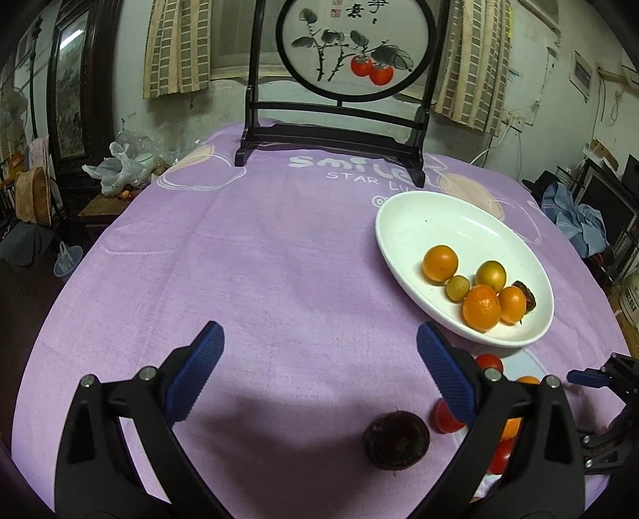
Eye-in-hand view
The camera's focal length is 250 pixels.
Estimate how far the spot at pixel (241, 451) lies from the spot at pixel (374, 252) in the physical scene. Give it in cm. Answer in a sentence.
The spot at pixel (374, 252) and the spot at pixel (241, 451) sit about 22.9 cm from each other.

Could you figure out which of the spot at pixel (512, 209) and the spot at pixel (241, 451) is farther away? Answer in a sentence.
Between the spot at pixel (241, 451) and the spot at pixel (512, 209), the one that lies farther from the camera is the spot at pixel (512, 209).

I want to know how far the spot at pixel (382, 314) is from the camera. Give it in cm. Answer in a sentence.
The scene depth at the spot at pixel (382, 314) is 20.6 cm.

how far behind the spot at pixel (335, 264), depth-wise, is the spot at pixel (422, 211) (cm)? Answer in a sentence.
Depth-wise, the spot at pixel (422, 211) exceeds the spot at pixel (335, 264) by 8.0 cm.

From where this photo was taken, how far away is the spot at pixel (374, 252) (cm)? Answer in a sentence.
The distance from the camera to the spot at pixel (374, 252) comes out to 26.7 cm.

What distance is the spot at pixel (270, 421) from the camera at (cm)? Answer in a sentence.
The camera sees the spot at pixel (270, 421) at a depth of 13.1 cm.

